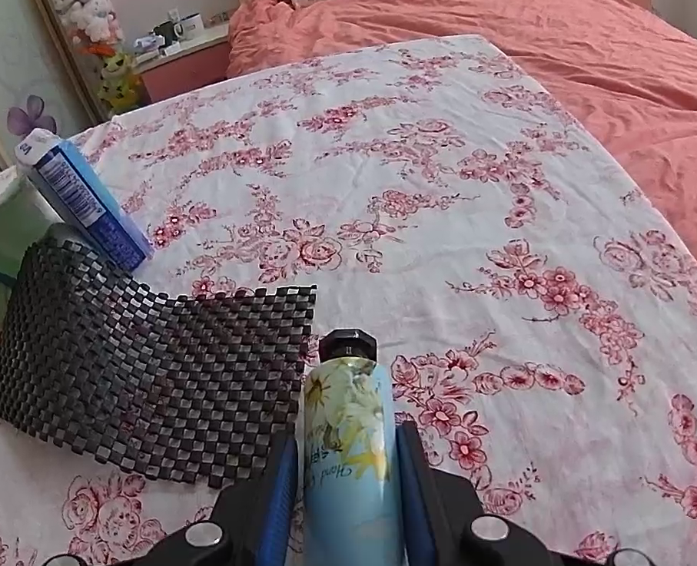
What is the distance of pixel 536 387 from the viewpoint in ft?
0.421

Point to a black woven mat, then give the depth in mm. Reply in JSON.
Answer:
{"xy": [165, 379], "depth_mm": 150}

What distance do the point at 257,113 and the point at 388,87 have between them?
8.7 cm

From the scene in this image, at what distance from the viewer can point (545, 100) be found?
0.252 metres

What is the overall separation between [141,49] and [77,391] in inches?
76.71

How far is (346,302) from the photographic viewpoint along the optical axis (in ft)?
0.544

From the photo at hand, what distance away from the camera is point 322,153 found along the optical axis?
242 millimetres

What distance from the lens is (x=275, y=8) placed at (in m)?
1.521

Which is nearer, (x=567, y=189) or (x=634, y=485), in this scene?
(x=634, y=485)

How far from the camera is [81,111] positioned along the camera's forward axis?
75.63 inches

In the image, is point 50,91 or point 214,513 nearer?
point 214,513

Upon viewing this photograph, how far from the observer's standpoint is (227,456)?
0.129m

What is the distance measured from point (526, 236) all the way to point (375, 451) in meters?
0.111

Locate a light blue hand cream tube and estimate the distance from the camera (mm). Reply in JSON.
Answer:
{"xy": [353, 533], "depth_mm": 86}

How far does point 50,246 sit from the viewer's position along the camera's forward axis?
0.175 m

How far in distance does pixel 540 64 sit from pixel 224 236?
3.191ft

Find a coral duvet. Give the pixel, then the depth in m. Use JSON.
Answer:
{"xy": [619, 49], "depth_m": 0.956}

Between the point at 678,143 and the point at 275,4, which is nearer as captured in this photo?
the point at 678,143

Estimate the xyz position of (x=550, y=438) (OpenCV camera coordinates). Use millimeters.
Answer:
(56, 41, 117)

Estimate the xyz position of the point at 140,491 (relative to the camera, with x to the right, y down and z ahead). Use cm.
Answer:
(-6.5, 6.3, 12.6)
